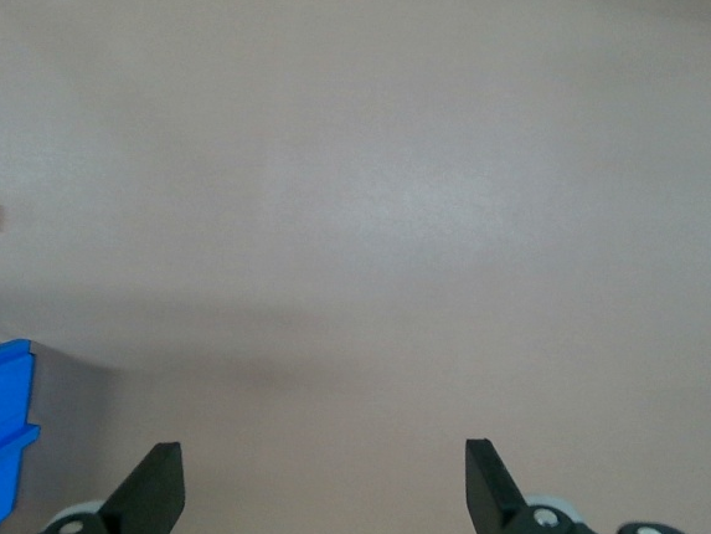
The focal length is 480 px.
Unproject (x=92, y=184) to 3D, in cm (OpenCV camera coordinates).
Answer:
(-35.1, -11.0, 63.9)

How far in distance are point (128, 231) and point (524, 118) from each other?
0.556m

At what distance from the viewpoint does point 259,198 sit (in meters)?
0.647

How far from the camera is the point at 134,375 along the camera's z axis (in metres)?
0.654

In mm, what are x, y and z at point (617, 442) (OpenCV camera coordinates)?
(376, 252, 680)

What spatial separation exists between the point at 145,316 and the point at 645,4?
79.9cm

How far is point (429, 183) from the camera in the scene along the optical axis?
653 millimetres

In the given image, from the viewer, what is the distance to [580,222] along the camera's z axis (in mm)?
662

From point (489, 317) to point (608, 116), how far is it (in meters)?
0.320

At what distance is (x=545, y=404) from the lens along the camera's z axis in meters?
0.674

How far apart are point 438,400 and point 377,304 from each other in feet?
0.525

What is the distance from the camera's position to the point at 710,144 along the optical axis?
26.00 inches

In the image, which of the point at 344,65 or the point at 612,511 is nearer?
the point at 344,65

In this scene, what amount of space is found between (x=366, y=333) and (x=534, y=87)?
40.4 cm

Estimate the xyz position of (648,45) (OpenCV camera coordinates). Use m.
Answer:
(0.399, -0.302, 0.650)

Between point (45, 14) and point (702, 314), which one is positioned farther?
point (702, 314)

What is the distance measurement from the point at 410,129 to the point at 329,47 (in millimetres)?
152

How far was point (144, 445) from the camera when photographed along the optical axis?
65.9cm

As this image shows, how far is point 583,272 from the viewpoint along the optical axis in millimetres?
666

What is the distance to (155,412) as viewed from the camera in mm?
657
